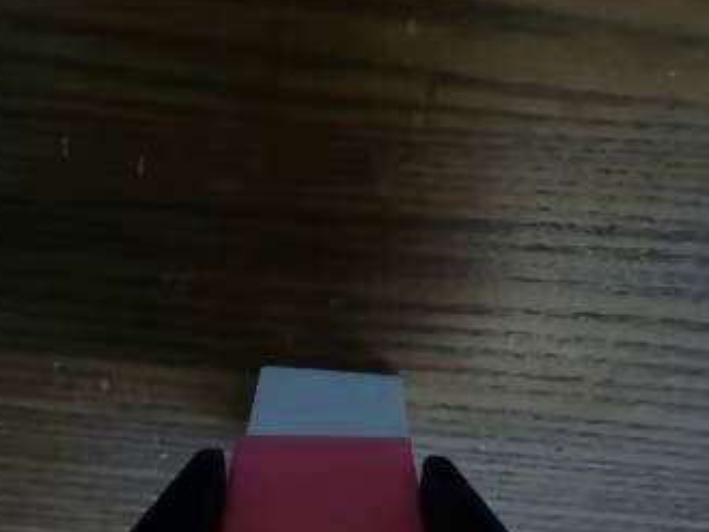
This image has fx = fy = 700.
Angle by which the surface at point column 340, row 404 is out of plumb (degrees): 0
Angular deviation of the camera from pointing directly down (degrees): 20
